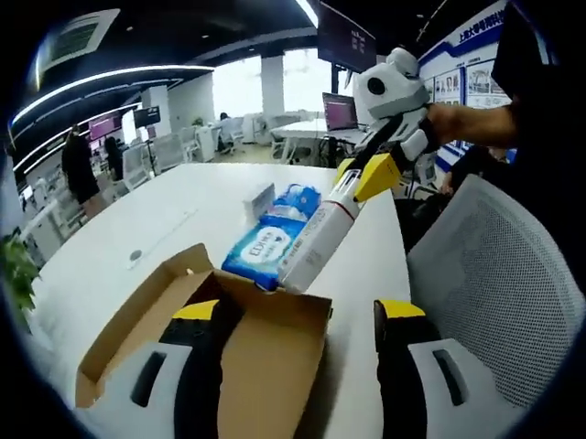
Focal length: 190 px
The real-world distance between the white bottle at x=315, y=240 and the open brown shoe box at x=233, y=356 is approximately 0.200 metres.
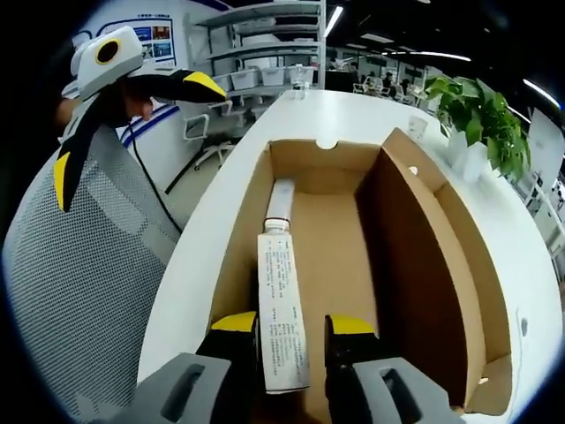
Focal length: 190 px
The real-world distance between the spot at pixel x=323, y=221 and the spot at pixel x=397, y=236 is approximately 0.100 metres.
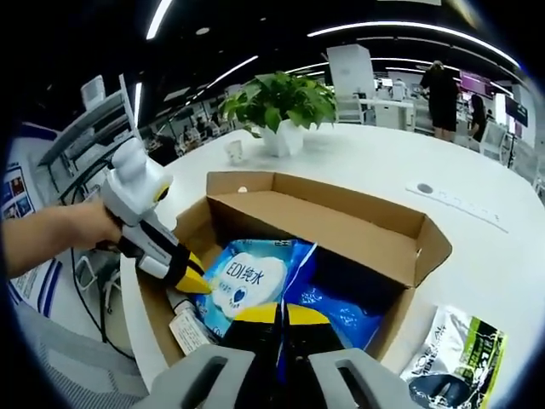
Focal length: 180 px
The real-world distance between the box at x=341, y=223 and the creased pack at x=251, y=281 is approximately 0.130 metres.
